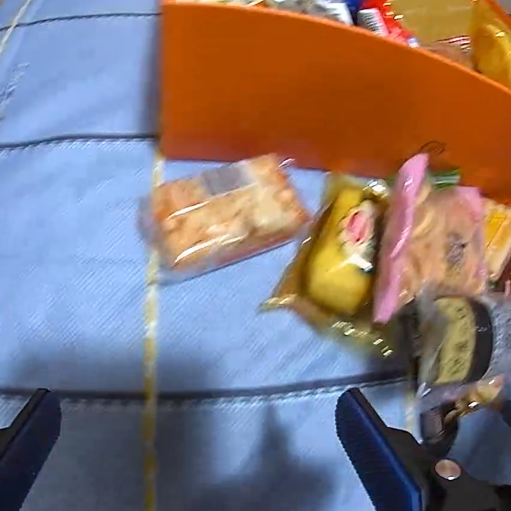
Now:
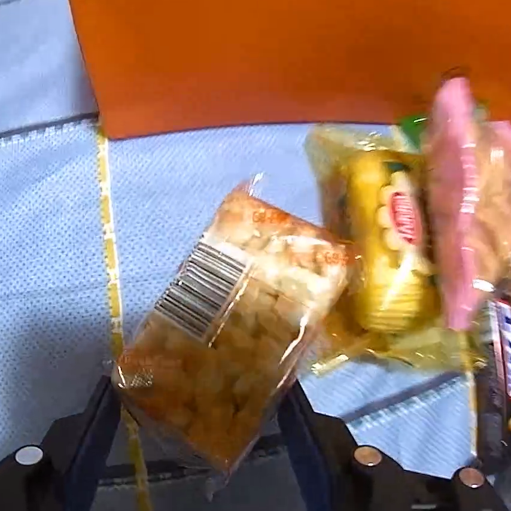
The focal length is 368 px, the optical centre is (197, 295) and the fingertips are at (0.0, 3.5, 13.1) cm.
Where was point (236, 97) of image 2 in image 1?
[267, 144]
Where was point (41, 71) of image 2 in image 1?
[115, 89]
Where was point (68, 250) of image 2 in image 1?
[122, 233]
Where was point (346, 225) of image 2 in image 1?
[322, 227]
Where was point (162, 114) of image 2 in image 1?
[208, 147]
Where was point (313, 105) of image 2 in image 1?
[328, 157]
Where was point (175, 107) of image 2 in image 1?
[218, 143]
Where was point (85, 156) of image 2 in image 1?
[146, 168]
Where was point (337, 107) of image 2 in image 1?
[346, 161]
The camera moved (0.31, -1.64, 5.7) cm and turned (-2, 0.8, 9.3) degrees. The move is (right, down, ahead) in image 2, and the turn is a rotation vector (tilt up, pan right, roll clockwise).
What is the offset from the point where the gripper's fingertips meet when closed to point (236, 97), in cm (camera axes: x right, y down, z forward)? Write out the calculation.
Same point in image 1: (267, 144)
Lens distortion: too large to triangulate
Depth ≈ 14.3 cm
Right of the camera ≈ 1.7 cm
Down from the camera ≈ -8.6 cm
Offset = (right, down, depth) - fingertips = (1.7, -8.6, 14.3) - (0.0, 3.5, 13.1) = (1.7, -12.1, 1.2) cm
Between the fingers? no
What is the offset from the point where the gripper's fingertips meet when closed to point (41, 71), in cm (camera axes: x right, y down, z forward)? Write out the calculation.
Same point in image 1: (115, 89)
Lens distortion: too large to triangulate
Depth ≈ 17.3 cm
Right of the camera ≈ -9.2 cm
Down from the camera ≈ -13.2 cm
Offset = (right, down, depth) - fingertips = (-9.2, -13.2, 17.3) - (0.0, 3.5, 13.1) = (-9.2, -16.7, 4.2) cm
Between the fingers? no
